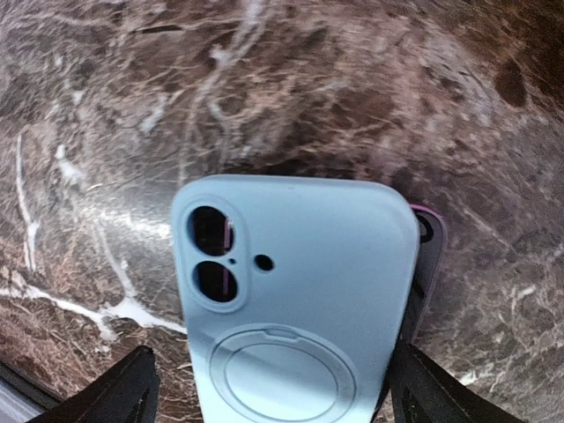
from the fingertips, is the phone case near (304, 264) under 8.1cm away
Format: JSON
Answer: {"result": true}
